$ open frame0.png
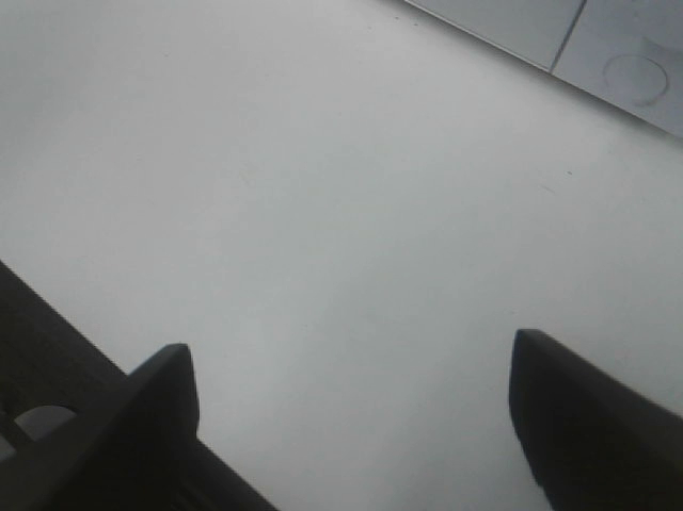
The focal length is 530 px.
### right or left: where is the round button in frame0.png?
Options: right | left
right

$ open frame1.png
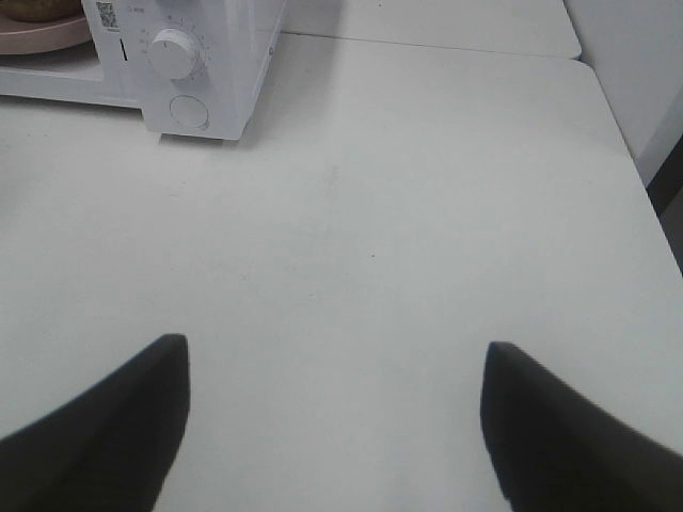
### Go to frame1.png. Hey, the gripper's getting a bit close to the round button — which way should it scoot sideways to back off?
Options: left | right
right

